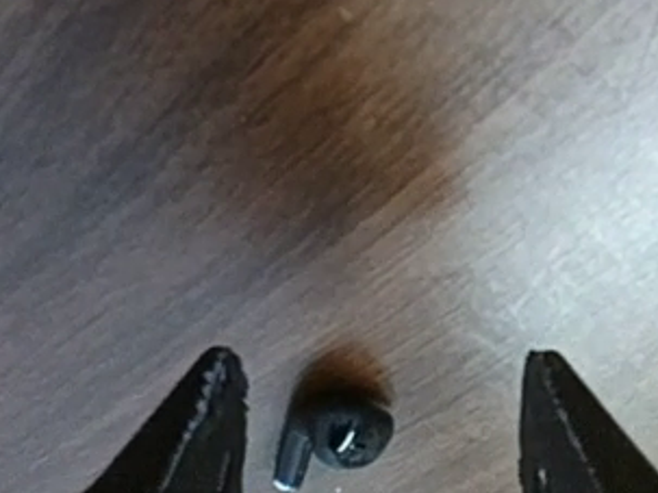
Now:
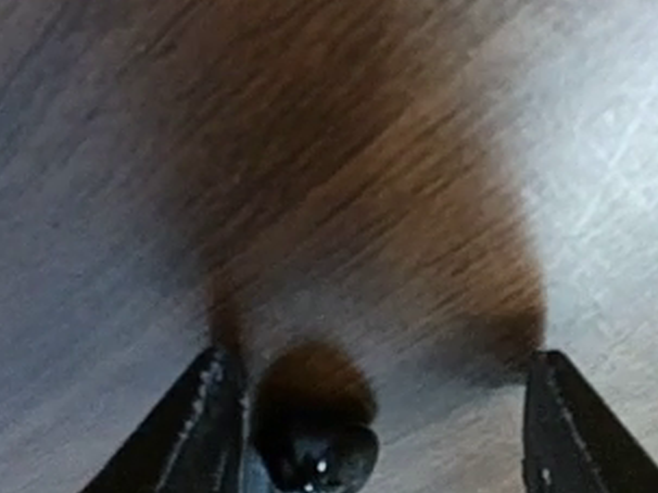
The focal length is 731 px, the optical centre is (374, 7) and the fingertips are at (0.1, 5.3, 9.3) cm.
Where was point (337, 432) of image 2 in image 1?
[363, 412]
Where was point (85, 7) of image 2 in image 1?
[204, 89]
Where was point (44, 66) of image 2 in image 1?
[169, 129]
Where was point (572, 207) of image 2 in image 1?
[547, 239]
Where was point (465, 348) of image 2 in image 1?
[467, 348]
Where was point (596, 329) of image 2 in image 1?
[566, 335]
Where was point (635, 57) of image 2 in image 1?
[591, 131]
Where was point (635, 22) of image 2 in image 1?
[592, 106]
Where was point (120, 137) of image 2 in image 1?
[220, 182]
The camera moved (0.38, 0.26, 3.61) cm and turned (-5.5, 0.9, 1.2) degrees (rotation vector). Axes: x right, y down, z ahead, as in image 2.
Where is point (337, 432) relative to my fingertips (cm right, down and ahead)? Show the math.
In image 1: (363, 412)
Lens distortion: noticeable, but triangulation still works here
Corrected for the turn = (363, 412) rotated by (5.5, -0.9, -1.2) degrees = (360, 325)
Disparity in y = 325 - 432 = -107 px
Pixels from centre = 325 - 7 = 318 px
Depth = (focal length × move down - pixels from centre × move ahead) / disparity = (731 × 0.26 - 318 × 3.61) / (-107) = (190.06 - 1147.98) / (-107) = -957.92 / (-107) = 9.0 cm
Right of the camera ≈ -0.5 cm
Down from the camera ≈ 5.9 cm
From the fingertips = (right, down, depth) - fingertips = (-0.5, 5.9, 9.0) - (0.1, 5.3, 9.3) = (-0.6, 0.6, -0.3) cm
Would closing now pinch that exact spot? yes
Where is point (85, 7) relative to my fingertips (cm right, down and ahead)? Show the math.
In image 1: (204, 89)
Lens distortion: too large to triangulate
Depth ≈ 7.8 cm
Right of the camera = (x - centre x) × depth / focal length = (85 - 374) × 7.8 / 731 = -3.1 cm
Down from the camera = (y - centre y) × depth / focal length = (7 - 7) × 7.8 / 731 = 0.0 cm
From the fingertips = (right, down, depth) - fingertips = (-3.1, 0.0, 7.8) - (0.1, 5.3, 9.3) = (-3.2, -5.3, -1.5) cm
Would closing now pinch that exact spot? no
